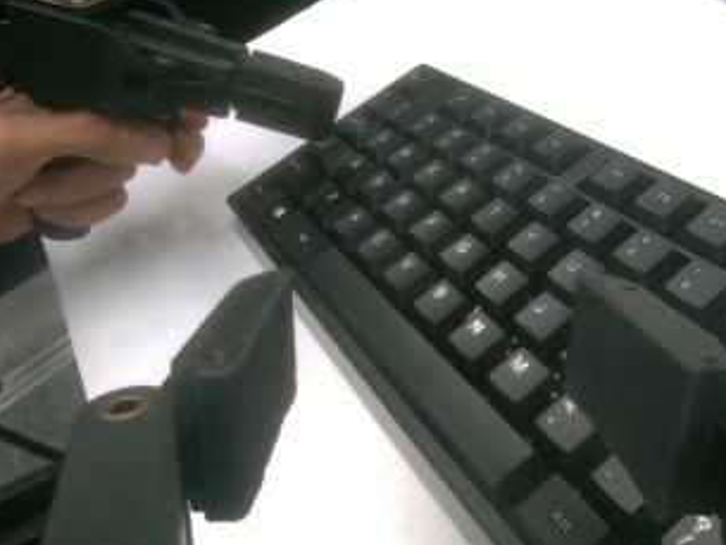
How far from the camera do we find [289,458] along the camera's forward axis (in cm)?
17.3

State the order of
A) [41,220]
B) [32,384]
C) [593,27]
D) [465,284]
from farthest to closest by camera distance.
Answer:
[32,384]
[593,27]
[41,220]
[465,284]

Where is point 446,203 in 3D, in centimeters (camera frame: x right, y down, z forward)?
(3.2, -2.6, 19.6)

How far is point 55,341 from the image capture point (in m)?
1.211

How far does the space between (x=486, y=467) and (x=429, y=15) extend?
0.305 metres

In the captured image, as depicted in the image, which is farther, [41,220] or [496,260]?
[41,220]

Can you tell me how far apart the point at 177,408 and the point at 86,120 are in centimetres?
16.7

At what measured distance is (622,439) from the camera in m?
0.077

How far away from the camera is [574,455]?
12.7cm

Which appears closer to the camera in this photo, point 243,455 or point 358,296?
point 243,455

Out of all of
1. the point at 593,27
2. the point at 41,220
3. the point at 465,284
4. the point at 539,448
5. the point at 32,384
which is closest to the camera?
the point at 539,448

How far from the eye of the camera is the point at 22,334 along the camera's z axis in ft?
4.159

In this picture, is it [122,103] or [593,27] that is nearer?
[122,103]

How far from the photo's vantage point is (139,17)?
20.4 centimetres

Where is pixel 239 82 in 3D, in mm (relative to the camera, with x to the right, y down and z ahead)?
(-47, -73, 199)

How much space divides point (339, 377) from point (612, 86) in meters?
0.188

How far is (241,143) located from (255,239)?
0.102 meters

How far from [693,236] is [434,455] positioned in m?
0.102

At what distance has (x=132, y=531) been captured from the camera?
0.165 feet

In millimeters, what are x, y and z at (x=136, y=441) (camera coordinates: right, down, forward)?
(-26, 20, 62)

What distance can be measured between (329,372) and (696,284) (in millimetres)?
121

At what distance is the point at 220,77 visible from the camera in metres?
0.190

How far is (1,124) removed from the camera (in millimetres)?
194
